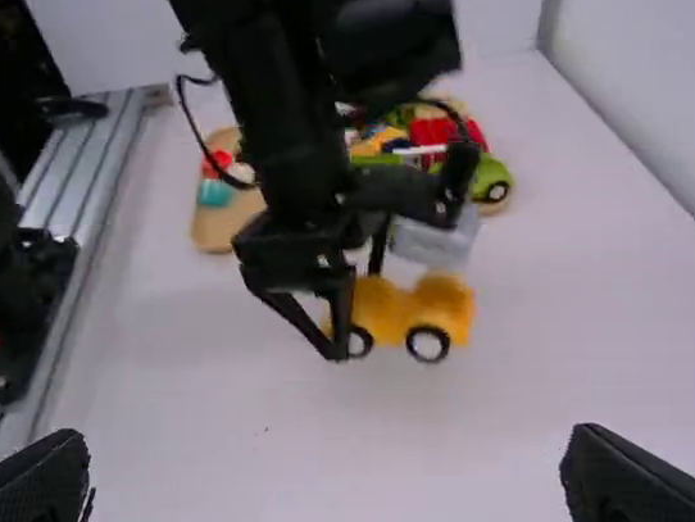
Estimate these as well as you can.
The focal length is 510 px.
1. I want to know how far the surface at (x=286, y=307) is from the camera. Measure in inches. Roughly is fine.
12 in
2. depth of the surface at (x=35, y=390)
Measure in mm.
430 mm
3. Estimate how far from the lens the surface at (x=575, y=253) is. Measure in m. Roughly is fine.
0.53 m
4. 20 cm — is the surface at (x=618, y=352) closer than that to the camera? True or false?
false
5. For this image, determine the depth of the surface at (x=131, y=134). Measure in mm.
745 mm
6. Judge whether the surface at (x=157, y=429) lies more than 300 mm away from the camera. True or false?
true
